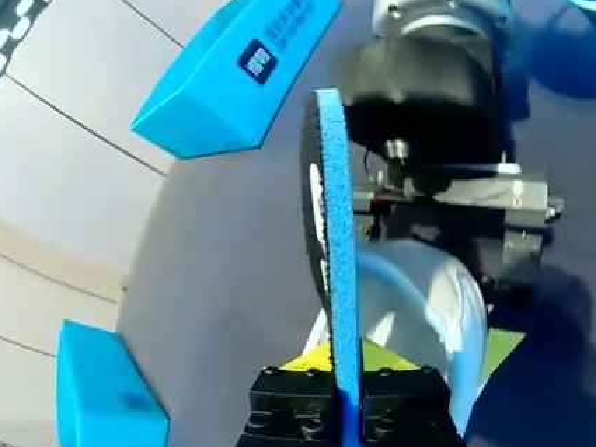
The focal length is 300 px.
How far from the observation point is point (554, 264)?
0.448 ft

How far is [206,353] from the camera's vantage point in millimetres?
319

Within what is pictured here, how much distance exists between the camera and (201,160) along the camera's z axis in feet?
1.720

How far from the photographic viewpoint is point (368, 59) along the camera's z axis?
0.303ft

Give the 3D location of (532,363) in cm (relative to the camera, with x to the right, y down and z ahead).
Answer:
(14.0, 8.9, 12.5)

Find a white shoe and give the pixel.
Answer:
[431,303]

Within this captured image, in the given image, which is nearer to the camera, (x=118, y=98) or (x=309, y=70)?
(x=309, y=70)

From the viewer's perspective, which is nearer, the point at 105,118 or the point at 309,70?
the point at 309,70

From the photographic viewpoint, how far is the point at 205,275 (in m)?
0.373

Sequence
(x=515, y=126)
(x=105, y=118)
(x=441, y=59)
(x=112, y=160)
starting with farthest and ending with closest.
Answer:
(x=112, y=160), (x=105, y=118), (x=515, y=126), (x=441, y=59)

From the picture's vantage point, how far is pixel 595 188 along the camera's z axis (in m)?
0.127

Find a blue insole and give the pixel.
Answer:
[330,219]

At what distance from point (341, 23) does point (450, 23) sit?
398 mm

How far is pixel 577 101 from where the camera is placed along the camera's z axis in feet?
0.489

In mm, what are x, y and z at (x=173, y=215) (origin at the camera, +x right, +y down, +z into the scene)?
(-232, -15, 516)

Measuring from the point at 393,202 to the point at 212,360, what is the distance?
270 mm

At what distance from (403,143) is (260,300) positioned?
22.8 cm

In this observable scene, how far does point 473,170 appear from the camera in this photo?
0.124m

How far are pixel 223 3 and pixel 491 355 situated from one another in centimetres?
246.6
